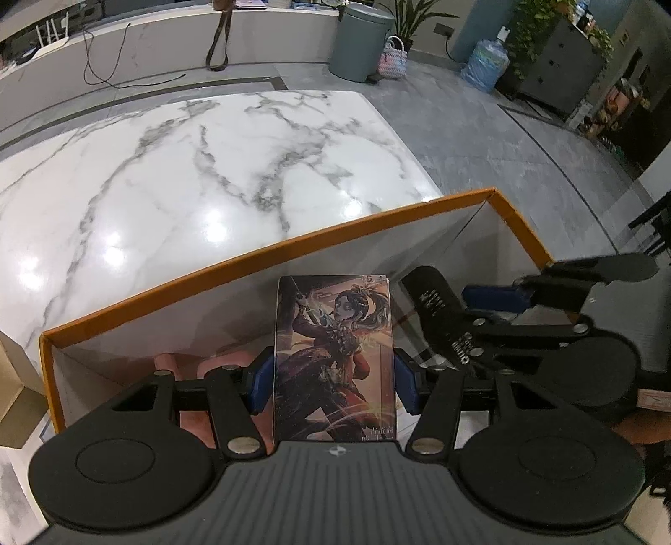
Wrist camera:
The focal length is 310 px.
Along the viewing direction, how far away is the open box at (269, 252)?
13.9 cm
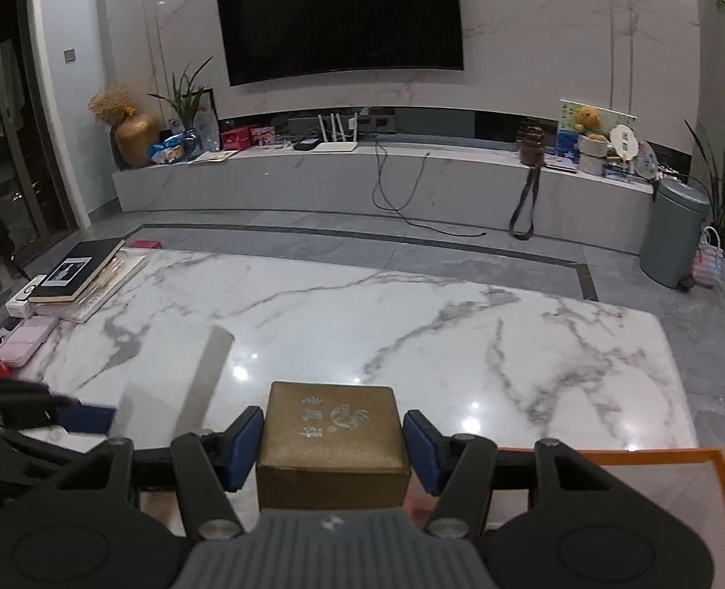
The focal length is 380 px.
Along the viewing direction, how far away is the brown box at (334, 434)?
13.1 cm
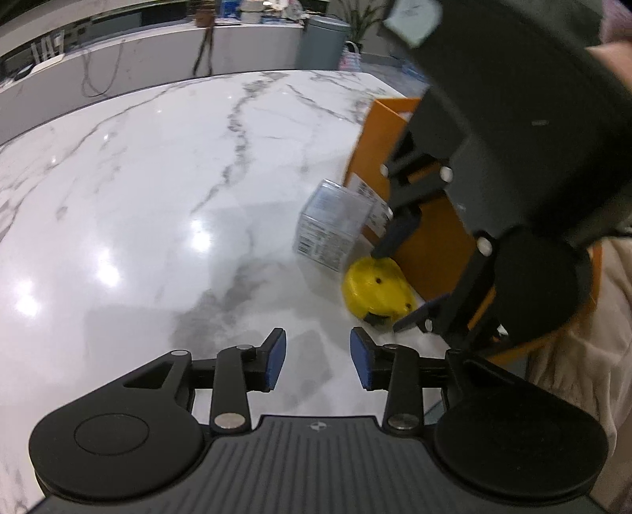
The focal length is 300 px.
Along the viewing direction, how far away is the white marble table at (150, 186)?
25.9 cm
